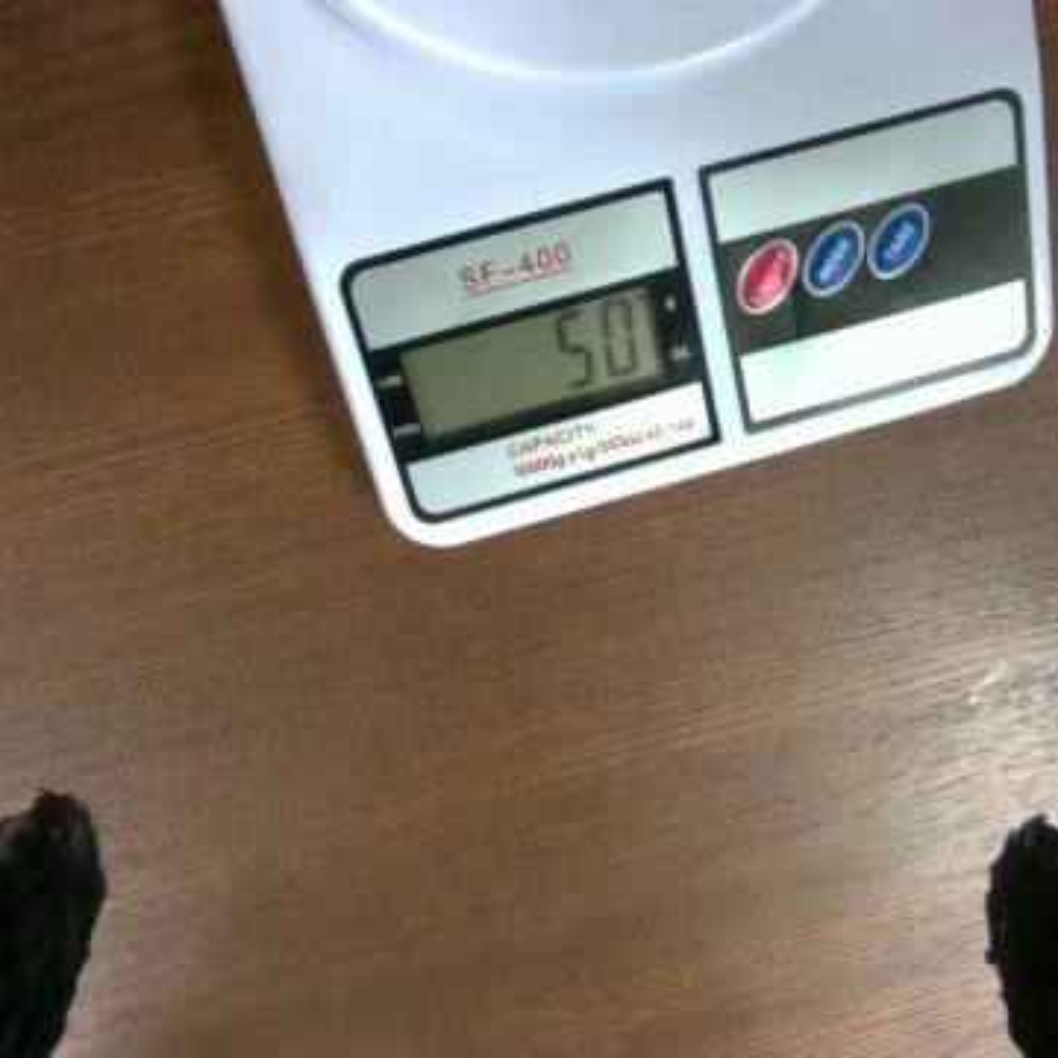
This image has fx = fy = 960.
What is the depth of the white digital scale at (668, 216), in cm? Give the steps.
Real size ≈ 15.6 cm
Edges: (307, 271), (1050, 271)
Size in the image = 1050 − 307 = 743 px
Distance = focal length × real size ÷ size in the image = 960 × 15.6 ÷ 743 = 20.2 cm
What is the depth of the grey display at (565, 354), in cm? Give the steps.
Real size ≈ 5.1 cm
Edges: (414, 394), (653, 331)
Size in the image = √((653 − 414)² + (394 − 331)²) = 247 px
Distance = focal length × real size ÷ size in the image = 960 × 5.1 ÷ 247 = 19.8 cm
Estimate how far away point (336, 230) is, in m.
0.182
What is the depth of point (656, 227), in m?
0.190
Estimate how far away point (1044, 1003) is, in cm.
8.8
